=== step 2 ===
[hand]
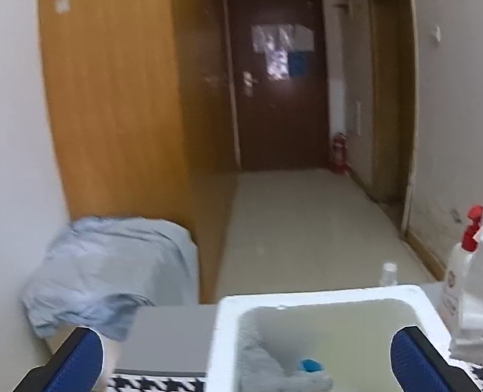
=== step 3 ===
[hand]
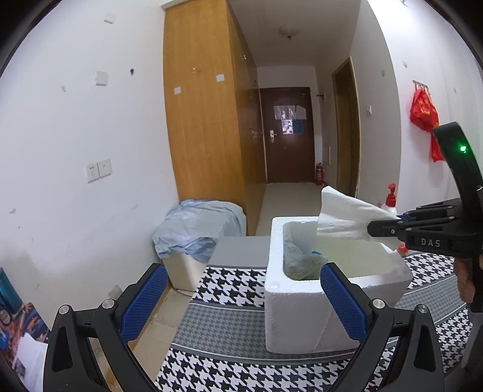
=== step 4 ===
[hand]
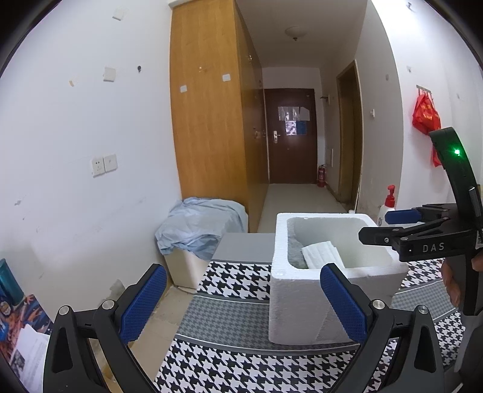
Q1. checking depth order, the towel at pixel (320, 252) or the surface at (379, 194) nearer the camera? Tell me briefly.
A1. The towel at pixel (320, 252) is nearer.

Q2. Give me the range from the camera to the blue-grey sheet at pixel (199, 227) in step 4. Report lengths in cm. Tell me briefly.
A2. Roughly 119 centimetres.

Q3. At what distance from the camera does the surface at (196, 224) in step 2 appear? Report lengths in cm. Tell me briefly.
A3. Somewhere near 147 centimetres.

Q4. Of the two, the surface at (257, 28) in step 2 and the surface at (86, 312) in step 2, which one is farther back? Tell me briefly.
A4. It would be the surface at (257, 28) in step 2.

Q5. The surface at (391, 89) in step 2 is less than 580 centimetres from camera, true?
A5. Yes

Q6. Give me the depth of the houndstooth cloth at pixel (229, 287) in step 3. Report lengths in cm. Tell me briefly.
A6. Somewhere near 39 centimetres.

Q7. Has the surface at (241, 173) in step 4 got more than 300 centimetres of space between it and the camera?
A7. No

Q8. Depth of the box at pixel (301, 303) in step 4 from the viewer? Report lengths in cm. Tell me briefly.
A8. I'd estimate 19 centimetres.

